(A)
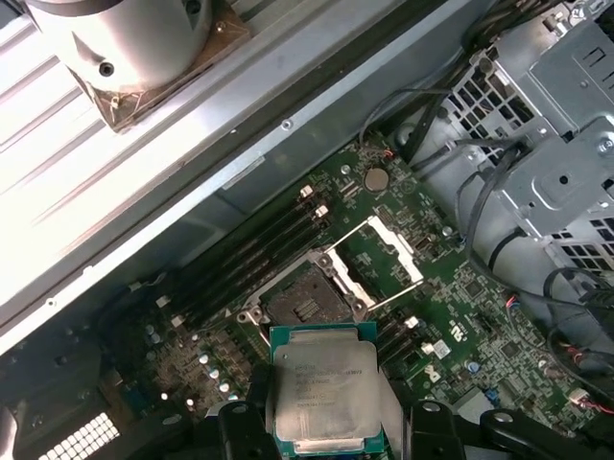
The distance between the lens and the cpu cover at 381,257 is 32.2 cm.
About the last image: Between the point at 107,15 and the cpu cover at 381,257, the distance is 27.8 cm.
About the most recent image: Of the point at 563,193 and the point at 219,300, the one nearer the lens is the point at 563,193.
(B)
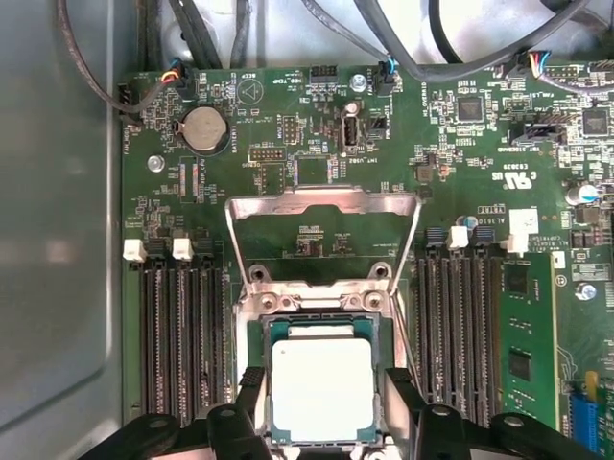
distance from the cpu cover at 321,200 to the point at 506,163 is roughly 8.7 cm
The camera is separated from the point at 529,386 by 14.8 cm.
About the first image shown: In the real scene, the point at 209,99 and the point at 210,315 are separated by 20.0 cm, point to point.
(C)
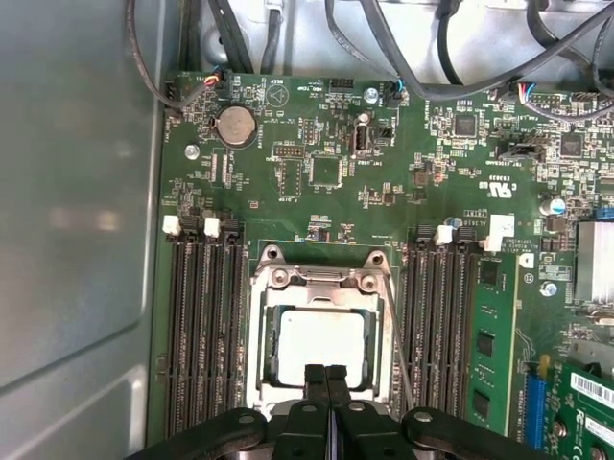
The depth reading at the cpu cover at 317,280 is 19.7 cm.
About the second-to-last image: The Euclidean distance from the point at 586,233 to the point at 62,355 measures 22.2 cm.
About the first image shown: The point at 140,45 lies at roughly 30.5 cm from the camera.
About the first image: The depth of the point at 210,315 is 32.1 cm.
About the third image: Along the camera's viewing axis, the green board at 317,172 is 20.4 cm out.
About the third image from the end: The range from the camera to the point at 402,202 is 32.5 cm.
